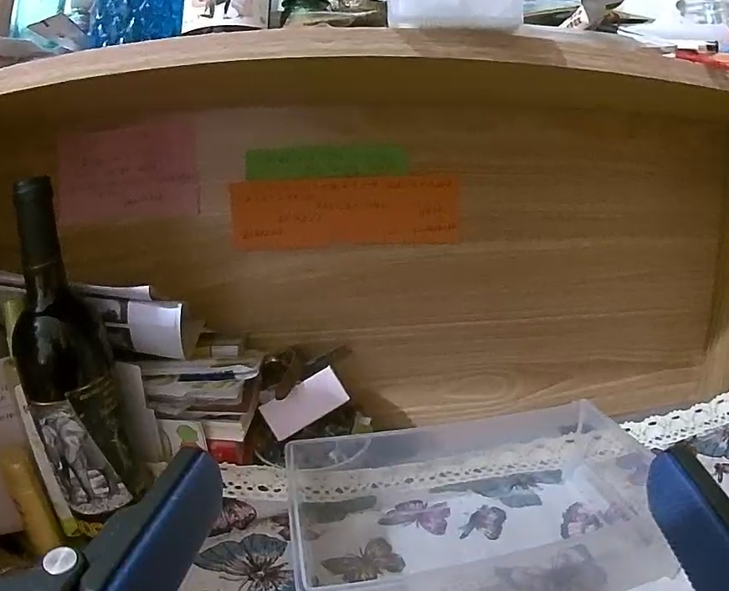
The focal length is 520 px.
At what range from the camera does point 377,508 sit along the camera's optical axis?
40.3 centimetres

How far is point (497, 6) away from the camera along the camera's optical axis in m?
0.203

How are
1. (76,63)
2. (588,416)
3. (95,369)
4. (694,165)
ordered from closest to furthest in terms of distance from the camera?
(76,63) → (95,369) → (588,416) → (694,165)

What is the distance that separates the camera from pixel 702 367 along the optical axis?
0.524 meters

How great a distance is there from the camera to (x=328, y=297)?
478mm

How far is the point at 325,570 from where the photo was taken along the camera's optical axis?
333 mm

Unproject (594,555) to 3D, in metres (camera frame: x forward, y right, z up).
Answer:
(0.257, 0.134, -0.157)

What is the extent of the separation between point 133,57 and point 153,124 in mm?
224

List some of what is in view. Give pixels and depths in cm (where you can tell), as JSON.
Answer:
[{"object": "wine bottle", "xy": [64, 358], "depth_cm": 28.2}, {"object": "clear bin", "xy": [478, 517]}, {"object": "shelf", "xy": [352, 54], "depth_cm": 22.4}]

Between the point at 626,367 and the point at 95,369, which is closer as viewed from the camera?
the point at 95,369

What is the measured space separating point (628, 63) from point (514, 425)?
0.294 meters

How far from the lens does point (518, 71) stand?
0.255 m

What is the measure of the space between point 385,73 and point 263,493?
322 millimetres

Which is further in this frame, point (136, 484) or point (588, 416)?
point (588, 416)

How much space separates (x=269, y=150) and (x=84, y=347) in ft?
0.768

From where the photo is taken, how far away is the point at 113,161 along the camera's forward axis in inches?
16.73

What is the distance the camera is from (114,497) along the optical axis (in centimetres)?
30.1

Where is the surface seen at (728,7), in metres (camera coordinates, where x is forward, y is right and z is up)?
(0.316, 0.310, 0.263)
